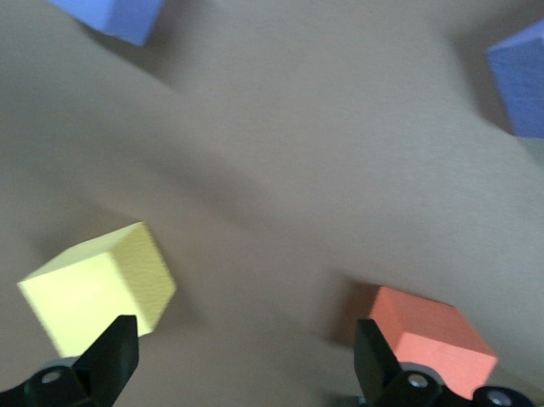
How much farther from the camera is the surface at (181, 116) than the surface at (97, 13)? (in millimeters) 69 mm, approximately.
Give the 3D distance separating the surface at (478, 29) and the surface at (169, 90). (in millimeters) Best guess: 205 mm.
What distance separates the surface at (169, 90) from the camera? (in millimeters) I'd say 248 mm.
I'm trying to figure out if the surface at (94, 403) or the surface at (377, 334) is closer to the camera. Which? It's the surface at (94, 403).
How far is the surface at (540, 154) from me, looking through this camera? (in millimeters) That's 252 mm.
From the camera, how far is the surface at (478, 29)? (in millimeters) Close to 233 mm.
